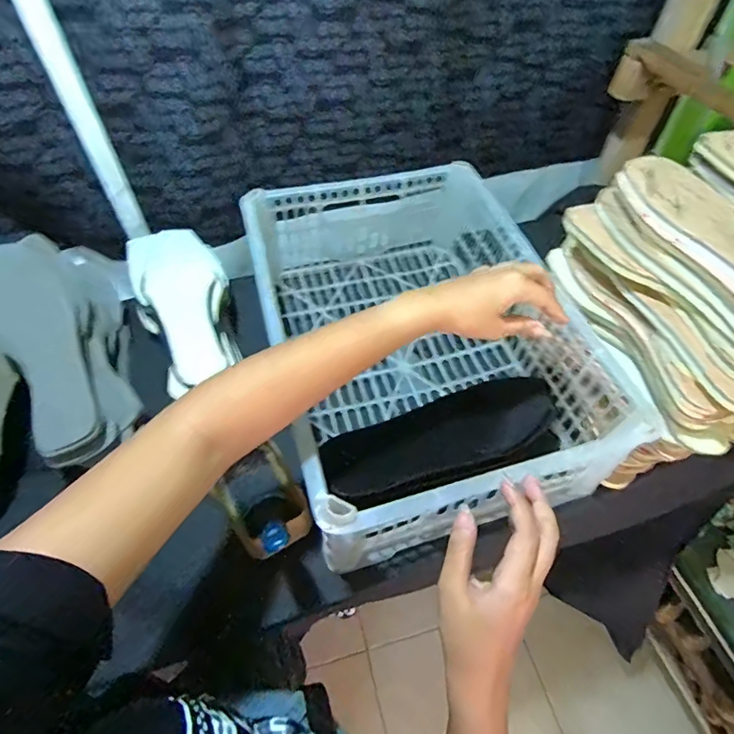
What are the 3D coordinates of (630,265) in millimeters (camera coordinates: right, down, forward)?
(257, -100, 453)

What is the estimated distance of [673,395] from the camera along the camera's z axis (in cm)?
42.6

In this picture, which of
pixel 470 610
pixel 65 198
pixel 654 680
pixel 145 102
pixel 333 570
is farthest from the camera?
pixel 654 680

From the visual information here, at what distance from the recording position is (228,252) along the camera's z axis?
771mm

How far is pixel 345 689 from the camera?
3.793ft

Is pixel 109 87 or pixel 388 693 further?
pixel 388 693

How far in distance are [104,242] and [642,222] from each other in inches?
30.33

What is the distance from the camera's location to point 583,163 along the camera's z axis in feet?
3.064

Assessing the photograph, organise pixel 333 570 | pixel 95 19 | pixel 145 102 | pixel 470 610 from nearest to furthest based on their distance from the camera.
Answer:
pixel 470 610 → pixel 333 570 → pixel 95 19 → pixel 145 102

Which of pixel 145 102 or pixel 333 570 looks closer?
pixel 333 570

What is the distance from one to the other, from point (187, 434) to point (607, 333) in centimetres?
44.4

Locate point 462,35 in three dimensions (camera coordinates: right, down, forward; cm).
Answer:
(14.8, -51.2, 71.5)

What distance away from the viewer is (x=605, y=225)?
18.36 inches

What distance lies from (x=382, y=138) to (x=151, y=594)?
2.433 feet

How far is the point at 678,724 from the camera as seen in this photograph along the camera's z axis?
1.043 m

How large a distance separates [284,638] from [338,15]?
0.766 meters

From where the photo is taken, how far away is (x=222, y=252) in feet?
2.513

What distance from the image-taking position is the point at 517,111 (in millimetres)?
845

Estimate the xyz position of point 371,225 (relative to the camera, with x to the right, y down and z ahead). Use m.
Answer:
(0.006, -0.202, 0.662)

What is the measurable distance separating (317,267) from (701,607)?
800 millimetres

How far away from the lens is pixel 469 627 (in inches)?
11.77

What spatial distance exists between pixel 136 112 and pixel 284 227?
0.252m

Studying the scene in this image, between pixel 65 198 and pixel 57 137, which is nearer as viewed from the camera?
pixel 57 137
